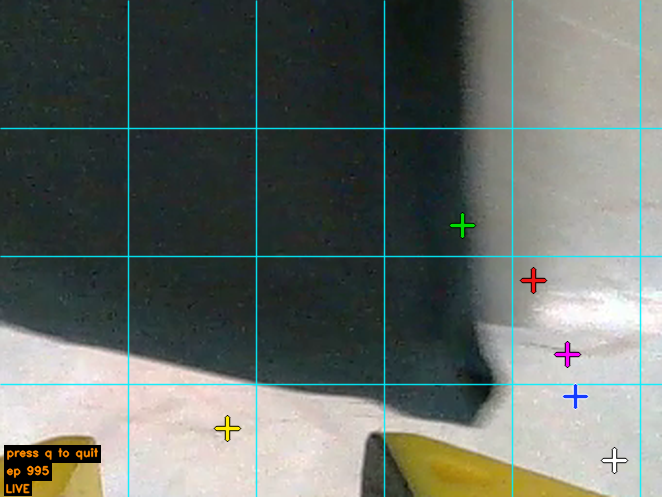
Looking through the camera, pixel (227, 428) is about 25 centimeters away.
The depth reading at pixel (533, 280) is 17 centimeters.
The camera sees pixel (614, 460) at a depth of 18 centimeters.
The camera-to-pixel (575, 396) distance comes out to 18 centimeters.
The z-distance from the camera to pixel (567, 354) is 17 centimeters.
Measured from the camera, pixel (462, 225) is 16 centimeters away.
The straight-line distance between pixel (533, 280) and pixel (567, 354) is 2 centimeters.
